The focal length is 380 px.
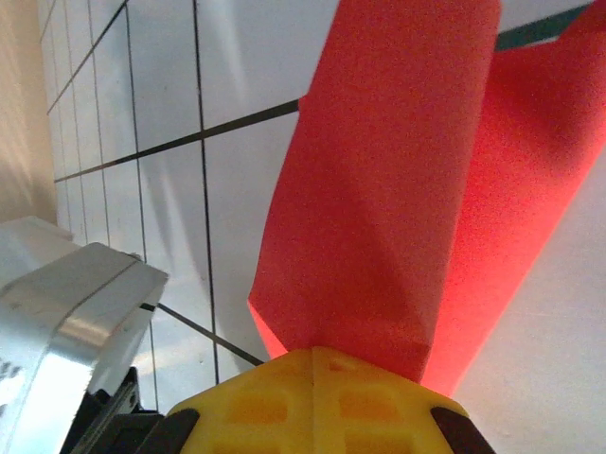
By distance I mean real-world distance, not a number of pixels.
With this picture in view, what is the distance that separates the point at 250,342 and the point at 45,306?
98 mm

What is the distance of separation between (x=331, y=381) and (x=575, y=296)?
0.049 metres

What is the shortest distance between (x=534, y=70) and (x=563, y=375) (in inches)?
2.28

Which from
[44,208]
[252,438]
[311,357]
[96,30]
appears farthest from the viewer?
[44,208]

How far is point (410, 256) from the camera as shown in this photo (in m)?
0.071

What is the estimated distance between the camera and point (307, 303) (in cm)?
9.0

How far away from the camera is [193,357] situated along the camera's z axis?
0.212 m

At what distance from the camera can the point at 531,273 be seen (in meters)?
0.075

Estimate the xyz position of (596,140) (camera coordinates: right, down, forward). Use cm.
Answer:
(5.1, -1.6, 6.4)

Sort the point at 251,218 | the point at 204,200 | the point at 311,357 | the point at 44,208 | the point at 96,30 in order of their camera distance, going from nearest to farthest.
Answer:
the point at 311,357, the point at 251,218, the point at 204,200, the point at 96,30, the point at 44,208

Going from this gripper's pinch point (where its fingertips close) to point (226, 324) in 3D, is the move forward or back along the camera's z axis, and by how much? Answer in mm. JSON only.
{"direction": "forward", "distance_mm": 84}

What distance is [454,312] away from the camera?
0.080 meters

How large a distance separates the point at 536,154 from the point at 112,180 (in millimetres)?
315

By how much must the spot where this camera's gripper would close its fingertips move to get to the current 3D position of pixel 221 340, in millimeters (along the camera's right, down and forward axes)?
(-42, 19, 90)

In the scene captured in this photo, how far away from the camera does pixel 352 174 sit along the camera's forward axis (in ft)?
0.263

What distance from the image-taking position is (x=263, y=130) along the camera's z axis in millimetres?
139

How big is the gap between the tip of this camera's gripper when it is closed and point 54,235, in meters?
0.079

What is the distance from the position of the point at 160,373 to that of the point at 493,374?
0.773 feet

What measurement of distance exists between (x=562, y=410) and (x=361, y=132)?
0.068 m

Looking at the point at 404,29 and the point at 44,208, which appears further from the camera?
the point at 44,208

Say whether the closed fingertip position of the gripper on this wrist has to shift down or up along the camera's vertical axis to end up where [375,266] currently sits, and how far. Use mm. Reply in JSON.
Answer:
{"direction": "up", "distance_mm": 27}

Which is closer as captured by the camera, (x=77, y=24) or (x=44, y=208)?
(x=77, y=24)

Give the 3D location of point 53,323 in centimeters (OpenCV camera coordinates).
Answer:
(-4.9, 1.8, 7.2)

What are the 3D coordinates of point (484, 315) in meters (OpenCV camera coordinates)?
(0.039, 0.018, 0.080)

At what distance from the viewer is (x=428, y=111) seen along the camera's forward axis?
7.0 centimetres

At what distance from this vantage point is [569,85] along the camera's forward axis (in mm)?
64

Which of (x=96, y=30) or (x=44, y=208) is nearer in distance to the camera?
(x=96, y=30)
